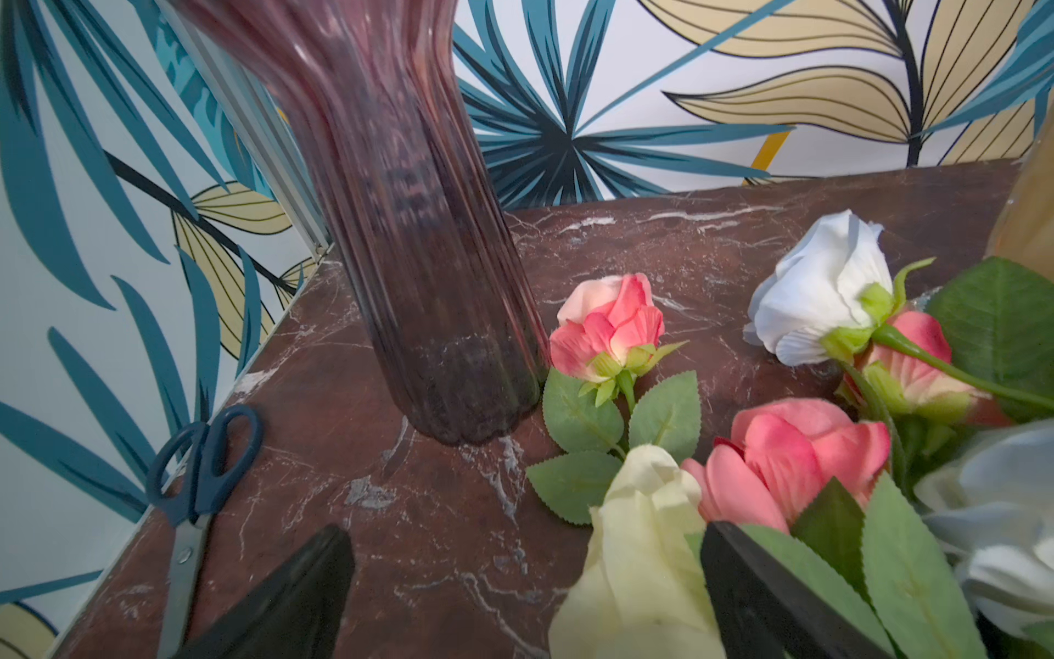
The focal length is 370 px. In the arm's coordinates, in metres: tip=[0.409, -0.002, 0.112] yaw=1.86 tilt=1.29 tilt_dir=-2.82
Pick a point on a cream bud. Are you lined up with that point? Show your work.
Cream bud: at (638, 547)
Spot straight below the gripper: (551, 624)
Offset right in the picture ≈ 0.033 m
Offset up in the picture ≈ 0.006 m
Picture right, in the arm's axes = (cos(yaw), sin(yaw)) = (cos(1.86), sin(1.86)) = (-0.285, 0.958)
Picture up, in the arm's axes = (-sin(yaw), cos(yaw)) = (-0.958, -0.285)
Move = offset right × picture right + offset up × picture up = 0.033 × (-0.285, 0.958) + 0.006 × (-0.958, -0.285) = (-0.015, 0.030) m
New position = tip + move = (0.409, -0.002) + (-0.015, 0.030) = (0.394, 0.028) m
Length of the move = √((-0.015)² + 0.030²) = 0.034 m
Lined up (within 0.02 m)? 0.034 ≥ 0.02, so no
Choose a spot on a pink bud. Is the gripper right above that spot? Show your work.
Pink bud: at (913, 364)
Spot straight below the gripper: (551, 624)
Offset right in the picture ≈ 0.178 m
Offset up in the picture ≈ 0.080 m
Picture right, in the arm's axes = (cos(yaw), sin(yaw)) = (cos(1.86), sin(1.86)) = (-0.285, 0.958)
Picture up, in the arm's axes = (-sin(yaw), cos(yaw)) = (-0.958, -0.285)
Move = offset right × picture right + offset up × picture up = 0.178 × (-0.285, 0.958) + 0.080 × (-0.958, -0.285) = (-0.127, 0.148) m
New position = tip + move = (0.409, -0.002) + (-0.127, 0.148) = (0.282, 0.146) m
Length of the move = √((-0.127)² + 0.148²) = 0.195 m
Lined up (within 0.02 m)? 0.195 ≥ 0.02, so no
